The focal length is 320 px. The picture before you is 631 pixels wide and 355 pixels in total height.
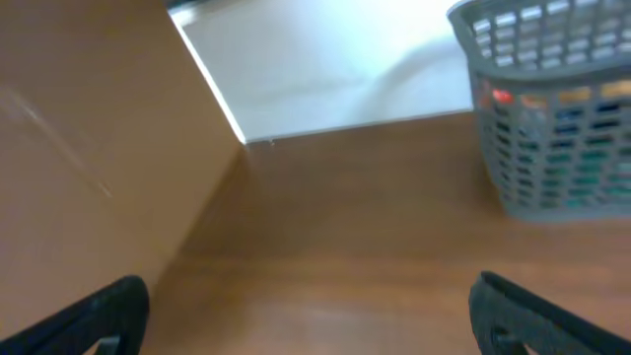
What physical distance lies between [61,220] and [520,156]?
676 millimetres

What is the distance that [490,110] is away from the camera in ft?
1.313

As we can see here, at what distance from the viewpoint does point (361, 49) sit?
0.725 metres

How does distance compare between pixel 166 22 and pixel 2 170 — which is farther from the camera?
pixel 166 22

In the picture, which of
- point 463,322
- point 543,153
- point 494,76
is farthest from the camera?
point 463,322

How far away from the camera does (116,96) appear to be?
0.611m

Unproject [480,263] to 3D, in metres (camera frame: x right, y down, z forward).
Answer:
(0.242, 0.126, 0.469)

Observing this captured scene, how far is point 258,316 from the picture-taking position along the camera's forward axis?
0.517 m

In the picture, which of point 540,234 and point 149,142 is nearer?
point 540,234

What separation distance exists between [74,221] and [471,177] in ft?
2.278

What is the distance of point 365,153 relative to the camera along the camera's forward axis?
2.464ft

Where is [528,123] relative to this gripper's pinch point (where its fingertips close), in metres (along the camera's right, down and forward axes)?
(0.243, -0.096, 0.267)

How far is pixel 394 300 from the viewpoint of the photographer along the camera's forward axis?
0.467 meters

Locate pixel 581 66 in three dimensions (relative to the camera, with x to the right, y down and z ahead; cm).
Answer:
(24.5, -10.4, 29.3)

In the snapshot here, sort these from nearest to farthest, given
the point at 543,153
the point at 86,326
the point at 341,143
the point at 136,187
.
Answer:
the point at 86,326 → the point at 543,153 → the point at 136,187 → the point at 341,143

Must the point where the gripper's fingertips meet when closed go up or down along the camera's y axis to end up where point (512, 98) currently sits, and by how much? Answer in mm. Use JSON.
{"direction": "up", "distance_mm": 123}

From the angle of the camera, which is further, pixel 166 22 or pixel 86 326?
pixel 166 22

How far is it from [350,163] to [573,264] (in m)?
0.441

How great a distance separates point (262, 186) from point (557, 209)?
575 millimetres

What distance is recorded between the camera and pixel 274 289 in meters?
0.545

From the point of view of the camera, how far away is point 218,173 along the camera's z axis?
86.2cm

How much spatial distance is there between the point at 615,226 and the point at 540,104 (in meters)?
0.261

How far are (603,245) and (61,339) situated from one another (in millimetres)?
585

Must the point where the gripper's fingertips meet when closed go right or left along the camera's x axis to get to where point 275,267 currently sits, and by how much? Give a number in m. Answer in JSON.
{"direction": "left", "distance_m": 0.074}

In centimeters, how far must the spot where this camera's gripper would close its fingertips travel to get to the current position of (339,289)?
43.8

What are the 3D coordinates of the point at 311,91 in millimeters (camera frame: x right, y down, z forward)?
(-15, -223, 821)

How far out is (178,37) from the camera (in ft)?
2.564
